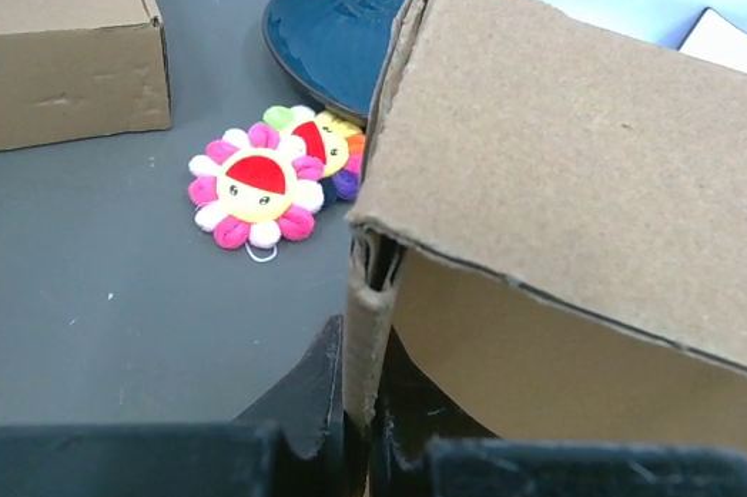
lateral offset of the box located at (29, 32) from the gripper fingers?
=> The side offset from the fingertips to the box located at (29, 32) works out to 15.0 cm left.
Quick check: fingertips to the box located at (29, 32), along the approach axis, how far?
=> The forward offset of the box located at (29, 32) from the gripper's fingertips along the approach axis is 15.5 cm.
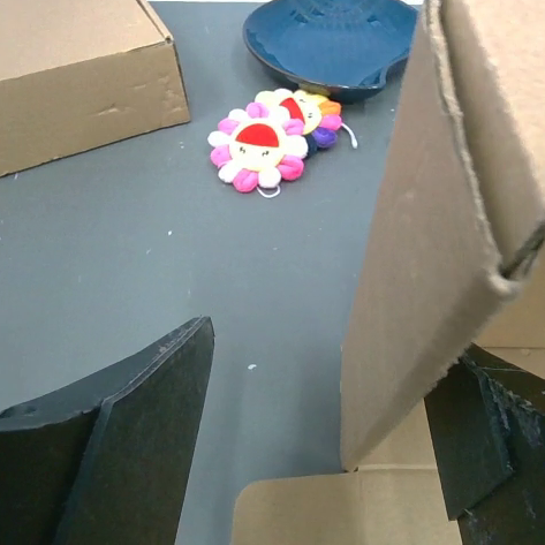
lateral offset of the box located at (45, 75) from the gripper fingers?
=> The side offset from the fingertips to the box located at (45, 75) works out to 16.9 cm left.
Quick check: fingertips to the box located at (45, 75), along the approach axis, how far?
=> The forward offset of the box located at (45, 75) from the gripper's fingertips along the approach axis is 19.1 cm.
